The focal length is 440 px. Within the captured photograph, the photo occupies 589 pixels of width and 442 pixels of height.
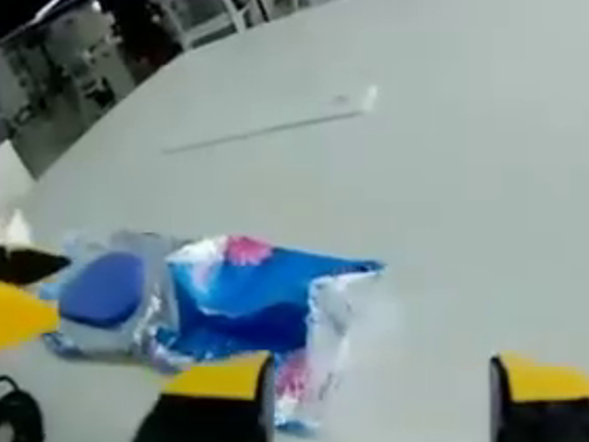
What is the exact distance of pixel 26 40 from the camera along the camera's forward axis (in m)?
4.55

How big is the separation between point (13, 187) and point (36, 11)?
13.815 ft

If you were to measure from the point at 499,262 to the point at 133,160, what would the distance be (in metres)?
0.53

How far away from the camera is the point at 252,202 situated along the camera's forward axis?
14.76 inches

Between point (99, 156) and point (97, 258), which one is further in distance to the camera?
point (99, 156)

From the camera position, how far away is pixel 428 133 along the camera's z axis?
34.2 cm

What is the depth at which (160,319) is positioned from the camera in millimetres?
272

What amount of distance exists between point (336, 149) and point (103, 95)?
4487mm

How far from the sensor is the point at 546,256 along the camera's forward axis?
0.20 m

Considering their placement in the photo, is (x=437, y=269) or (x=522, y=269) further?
(x=437, y=269)

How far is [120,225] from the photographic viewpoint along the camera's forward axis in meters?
0.46

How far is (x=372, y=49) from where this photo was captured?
21.93 inches

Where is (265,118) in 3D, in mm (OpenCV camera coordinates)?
(-36, -120, 509)

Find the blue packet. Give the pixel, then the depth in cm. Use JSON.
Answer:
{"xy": [254, 292], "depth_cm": 27.4}

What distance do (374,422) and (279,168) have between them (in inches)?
10.28

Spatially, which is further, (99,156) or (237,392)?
(99,156)

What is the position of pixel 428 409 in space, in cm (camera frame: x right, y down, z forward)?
(5.5, 8.5, 17.6)

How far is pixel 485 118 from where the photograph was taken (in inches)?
12.67

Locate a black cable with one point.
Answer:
(3, 434)
